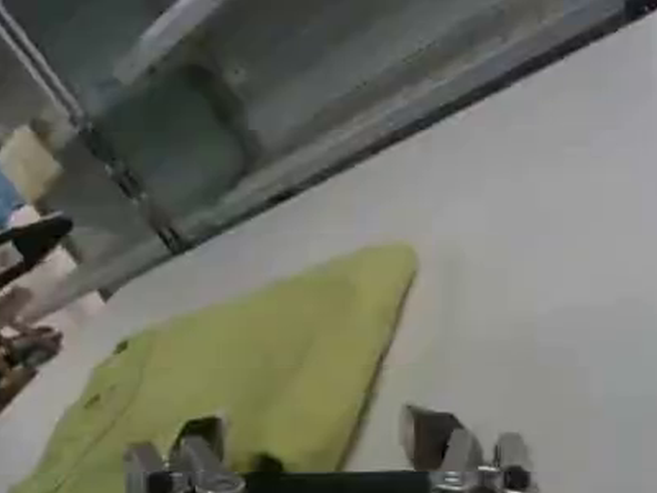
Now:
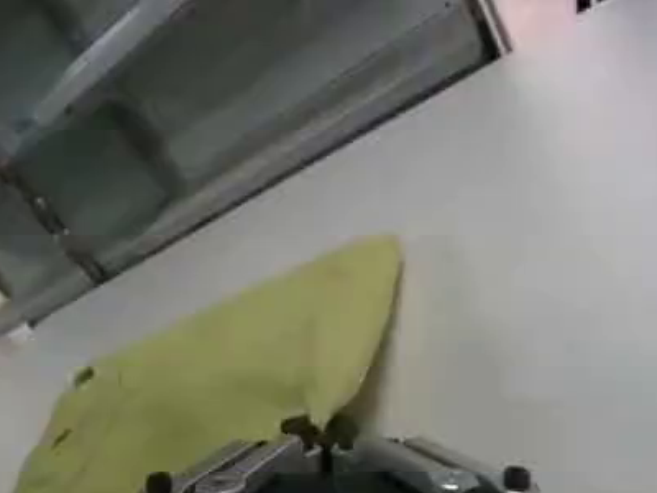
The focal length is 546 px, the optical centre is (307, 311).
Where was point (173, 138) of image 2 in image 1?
[254, 104]
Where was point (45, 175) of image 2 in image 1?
[126, 137]
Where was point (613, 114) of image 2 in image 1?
out of view
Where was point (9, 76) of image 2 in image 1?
[94, 33]
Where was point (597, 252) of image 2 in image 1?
out of view
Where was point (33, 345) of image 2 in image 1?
[113, 313]
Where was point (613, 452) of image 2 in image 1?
out of view
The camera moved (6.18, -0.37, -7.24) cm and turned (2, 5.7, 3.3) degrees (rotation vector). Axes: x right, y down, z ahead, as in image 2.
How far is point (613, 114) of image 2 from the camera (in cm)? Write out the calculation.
Same point in image 1: out of view, so can't triangulate
Depth by eye ~ 31.9 cm
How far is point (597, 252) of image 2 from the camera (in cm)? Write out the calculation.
Same point in image 1: out of view, so can't triangulate
Depth by eye ~ 23.4 cm
